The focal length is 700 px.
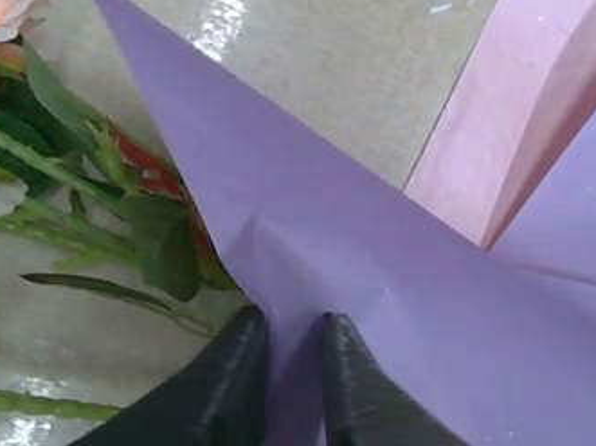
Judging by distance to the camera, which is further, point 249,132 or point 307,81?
point 307,81

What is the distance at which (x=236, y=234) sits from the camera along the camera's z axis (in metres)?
0.14

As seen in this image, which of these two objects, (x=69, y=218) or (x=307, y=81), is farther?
(x=307, y=81)

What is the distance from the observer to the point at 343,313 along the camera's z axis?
139 mm

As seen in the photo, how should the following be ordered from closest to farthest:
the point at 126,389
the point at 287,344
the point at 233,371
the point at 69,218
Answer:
the point at 233,371 < the point at 287,344 < the point at 69,218 < the point at 126,389

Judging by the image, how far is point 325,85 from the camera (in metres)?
0.26

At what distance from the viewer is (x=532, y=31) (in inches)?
11.01

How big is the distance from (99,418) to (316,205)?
0.423ft

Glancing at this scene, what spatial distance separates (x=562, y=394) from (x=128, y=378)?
0.14m

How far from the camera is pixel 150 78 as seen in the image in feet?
0.50

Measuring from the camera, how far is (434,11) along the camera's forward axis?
0.27 metres

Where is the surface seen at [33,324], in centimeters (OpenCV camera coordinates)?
(-8.9, 3.4, 24.0)

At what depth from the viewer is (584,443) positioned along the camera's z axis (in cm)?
20.2

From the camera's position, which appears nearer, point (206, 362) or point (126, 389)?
point (206, 362)

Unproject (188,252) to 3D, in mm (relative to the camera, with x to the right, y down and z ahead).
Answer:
(-30, 8, 197)

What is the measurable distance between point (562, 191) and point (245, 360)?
209mm

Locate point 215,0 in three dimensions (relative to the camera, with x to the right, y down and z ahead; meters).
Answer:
(-0.030, -0.080, 0.253)

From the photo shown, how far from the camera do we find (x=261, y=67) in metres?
0.26

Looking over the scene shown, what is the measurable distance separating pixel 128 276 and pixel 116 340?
0.074 ft

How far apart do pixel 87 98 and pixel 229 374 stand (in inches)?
6.56

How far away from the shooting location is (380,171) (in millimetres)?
266

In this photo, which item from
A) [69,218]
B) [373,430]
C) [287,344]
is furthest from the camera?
[69,218]

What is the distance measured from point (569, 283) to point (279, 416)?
177mm
